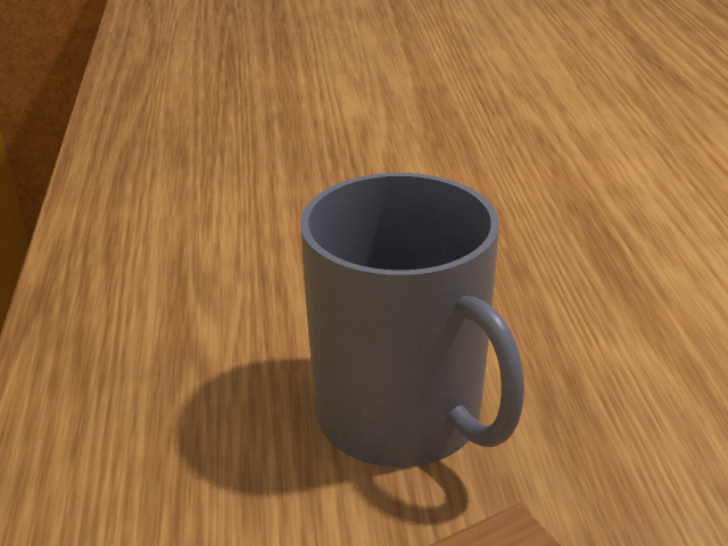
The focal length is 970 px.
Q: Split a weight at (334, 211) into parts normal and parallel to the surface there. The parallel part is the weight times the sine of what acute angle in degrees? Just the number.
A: 90
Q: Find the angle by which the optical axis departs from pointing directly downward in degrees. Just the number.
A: 56
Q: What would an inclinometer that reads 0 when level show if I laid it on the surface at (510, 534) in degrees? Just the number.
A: 0
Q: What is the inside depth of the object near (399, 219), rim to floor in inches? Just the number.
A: 4.3
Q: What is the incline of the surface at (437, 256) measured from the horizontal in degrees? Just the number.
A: 89
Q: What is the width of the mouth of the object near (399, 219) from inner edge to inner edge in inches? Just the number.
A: 3.3
